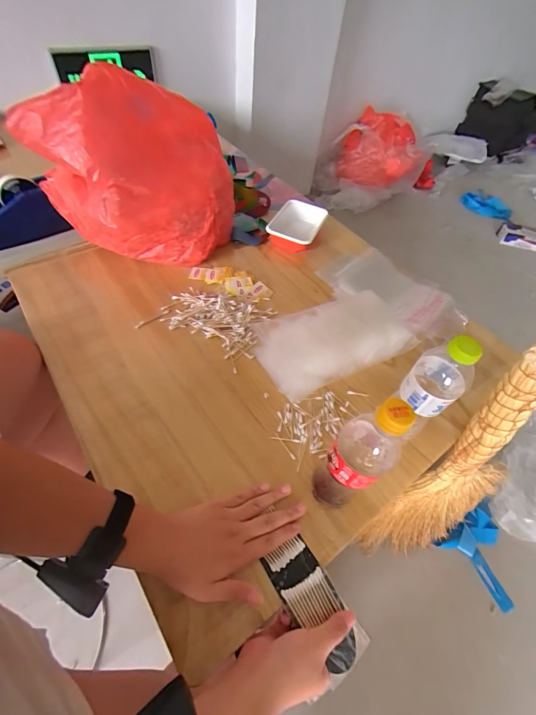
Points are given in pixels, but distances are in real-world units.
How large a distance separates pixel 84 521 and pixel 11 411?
0.914 ft

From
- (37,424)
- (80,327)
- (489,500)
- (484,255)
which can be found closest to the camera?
(37,424)

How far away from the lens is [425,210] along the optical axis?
1.748m

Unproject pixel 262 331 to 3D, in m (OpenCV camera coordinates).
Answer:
(-0.011, -0.049, 0.611)

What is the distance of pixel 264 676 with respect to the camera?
323 mm

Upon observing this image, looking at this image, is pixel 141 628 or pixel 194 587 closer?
pixel 194 587

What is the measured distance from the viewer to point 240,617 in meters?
0.380

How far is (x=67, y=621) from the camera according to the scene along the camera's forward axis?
764 mm

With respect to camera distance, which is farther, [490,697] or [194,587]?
[490,697]

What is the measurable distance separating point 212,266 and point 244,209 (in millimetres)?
270

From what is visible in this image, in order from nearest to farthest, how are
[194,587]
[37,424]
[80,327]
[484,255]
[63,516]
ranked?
[63,516] → [194,587] → [37,424] → [80,327] → [484,255]

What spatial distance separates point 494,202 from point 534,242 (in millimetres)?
426

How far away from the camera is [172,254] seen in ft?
2.307

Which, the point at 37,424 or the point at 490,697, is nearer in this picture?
the point at 37,424

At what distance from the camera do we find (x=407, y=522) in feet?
2.720

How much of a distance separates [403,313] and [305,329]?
0.232m

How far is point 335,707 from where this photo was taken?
2.335 ft

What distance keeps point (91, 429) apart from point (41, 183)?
1.680 ft

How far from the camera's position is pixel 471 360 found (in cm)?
34.9

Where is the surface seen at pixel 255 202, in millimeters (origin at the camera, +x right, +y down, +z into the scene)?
(-35, -434, 917)

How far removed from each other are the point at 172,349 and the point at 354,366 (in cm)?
33.2

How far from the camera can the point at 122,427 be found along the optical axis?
0.502 m

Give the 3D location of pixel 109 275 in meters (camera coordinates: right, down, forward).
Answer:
(-0.340, -0.175, 0.698)
